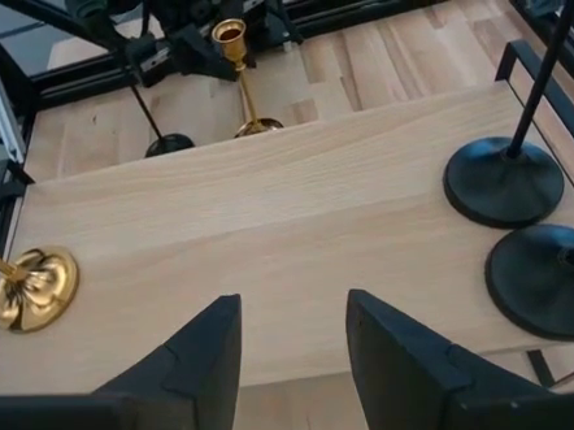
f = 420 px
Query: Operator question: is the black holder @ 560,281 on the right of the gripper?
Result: yes
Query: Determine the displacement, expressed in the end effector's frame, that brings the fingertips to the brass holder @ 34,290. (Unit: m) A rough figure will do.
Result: 0.17 m left, 0.08 m down, 0.16 m forward
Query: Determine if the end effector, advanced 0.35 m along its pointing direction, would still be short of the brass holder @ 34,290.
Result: no
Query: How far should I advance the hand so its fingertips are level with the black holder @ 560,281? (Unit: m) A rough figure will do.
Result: about 0.11 m
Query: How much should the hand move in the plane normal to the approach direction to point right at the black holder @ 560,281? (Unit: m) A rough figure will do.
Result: 0.15 m right, 0.05 m down
